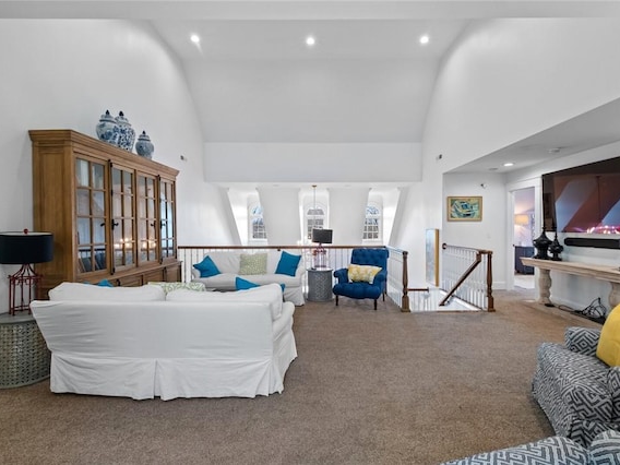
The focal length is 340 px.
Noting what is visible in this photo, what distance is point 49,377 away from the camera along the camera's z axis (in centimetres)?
324

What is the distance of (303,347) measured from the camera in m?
3.88

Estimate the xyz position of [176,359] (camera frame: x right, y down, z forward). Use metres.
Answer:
(-1.07, 1.02, 2.76)

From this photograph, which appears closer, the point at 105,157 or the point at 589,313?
the point at 105,157

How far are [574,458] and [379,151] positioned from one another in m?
7.84

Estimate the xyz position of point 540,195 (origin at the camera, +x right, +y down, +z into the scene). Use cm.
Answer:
(431, -68, 629)

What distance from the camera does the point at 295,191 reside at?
35.8 ft

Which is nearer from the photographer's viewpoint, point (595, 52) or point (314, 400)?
point (314, 400)

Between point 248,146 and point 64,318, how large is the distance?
6368 mm

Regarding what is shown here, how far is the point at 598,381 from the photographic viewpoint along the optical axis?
77.8 inches

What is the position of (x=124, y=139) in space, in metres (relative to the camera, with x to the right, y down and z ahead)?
(-2.37, -1.20, 4.42)

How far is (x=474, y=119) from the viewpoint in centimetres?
573

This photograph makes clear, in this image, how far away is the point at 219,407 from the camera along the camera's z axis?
264 cm

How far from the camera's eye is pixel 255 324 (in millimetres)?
2659

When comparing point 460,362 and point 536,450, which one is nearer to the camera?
point 536,450

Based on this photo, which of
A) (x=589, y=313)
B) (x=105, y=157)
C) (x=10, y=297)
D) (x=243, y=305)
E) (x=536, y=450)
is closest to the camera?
(x=536, y=450)

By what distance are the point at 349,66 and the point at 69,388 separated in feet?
23.2

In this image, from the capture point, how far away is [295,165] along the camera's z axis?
8430 millimetres

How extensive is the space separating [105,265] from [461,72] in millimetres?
6473

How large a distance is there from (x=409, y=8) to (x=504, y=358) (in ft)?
11.1

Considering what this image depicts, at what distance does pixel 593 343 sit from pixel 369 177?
20.9 feet

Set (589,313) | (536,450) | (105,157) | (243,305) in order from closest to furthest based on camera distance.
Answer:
(536,450)
(243,305)
(105,157)
(589,313)

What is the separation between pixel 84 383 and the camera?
284cm
